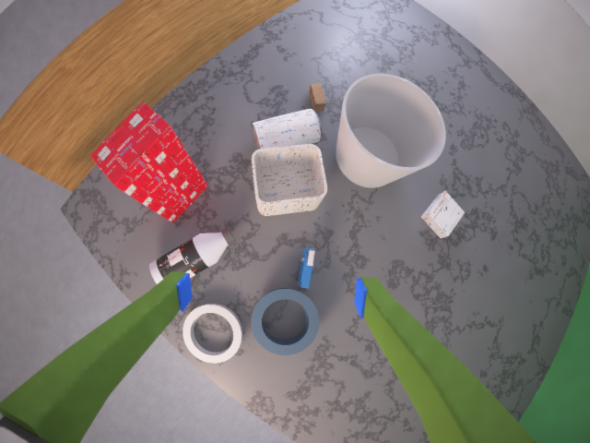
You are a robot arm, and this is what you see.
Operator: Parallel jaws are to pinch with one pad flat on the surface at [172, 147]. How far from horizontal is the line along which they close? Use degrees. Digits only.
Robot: 0
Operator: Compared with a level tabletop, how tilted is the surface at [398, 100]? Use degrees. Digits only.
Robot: 82
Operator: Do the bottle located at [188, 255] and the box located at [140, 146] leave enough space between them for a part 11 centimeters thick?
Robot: No.
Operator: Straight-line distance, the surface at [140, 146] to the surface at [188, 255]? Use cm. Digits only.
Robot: 20
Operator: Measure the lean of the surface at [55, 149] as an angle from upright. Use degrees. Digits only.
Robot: 0
